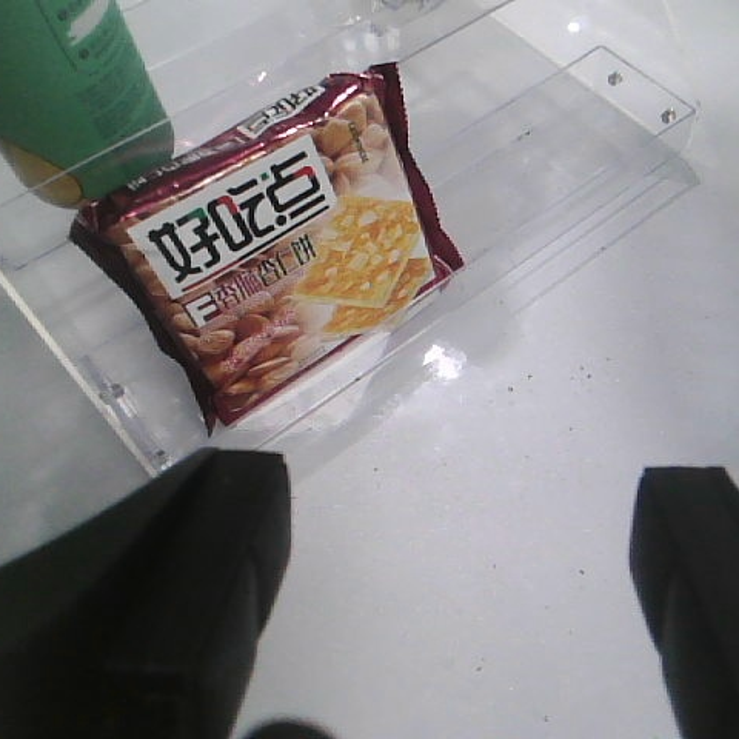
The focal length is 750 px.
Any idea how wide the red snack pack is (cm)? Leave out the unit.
13.5
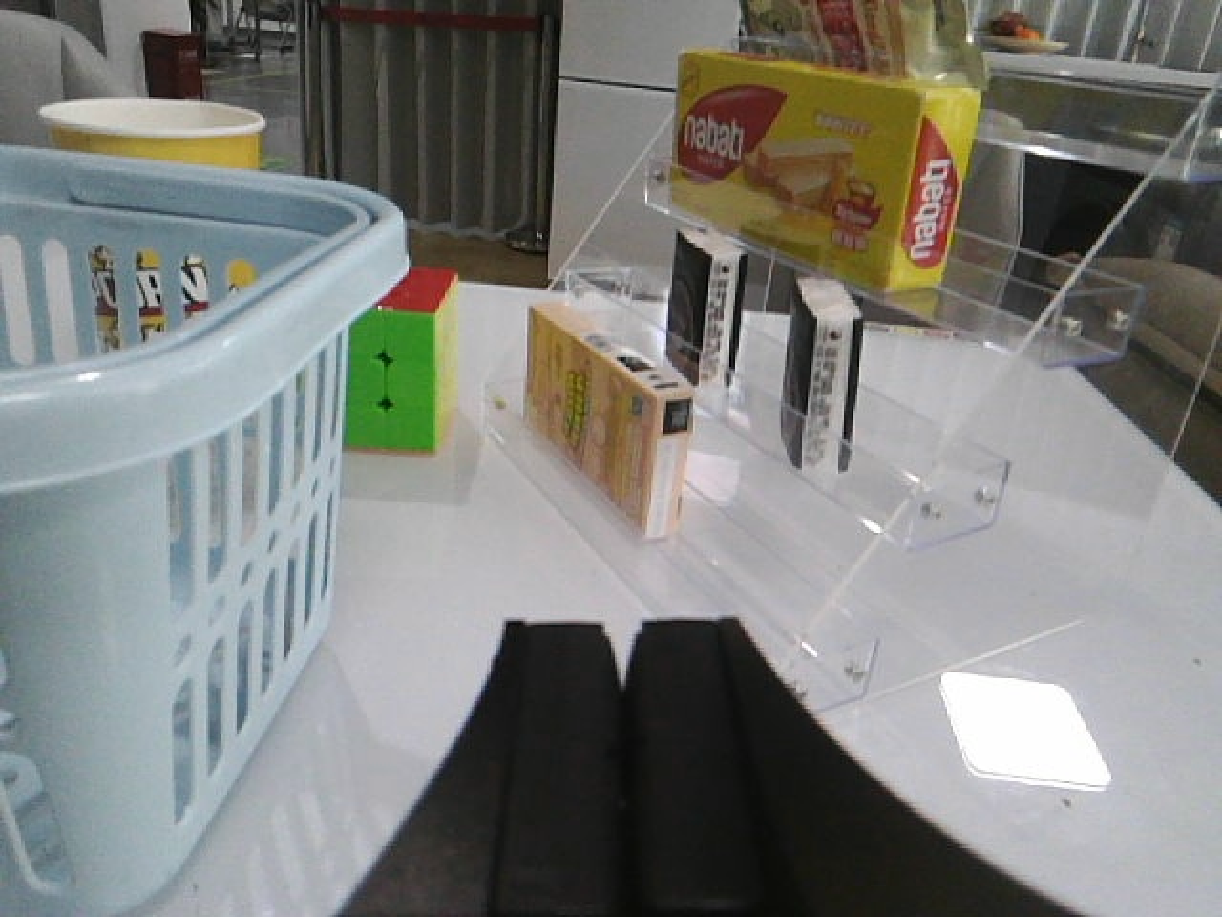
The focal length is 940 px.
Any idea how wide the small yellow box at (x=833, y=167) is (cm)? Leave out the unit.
9.2
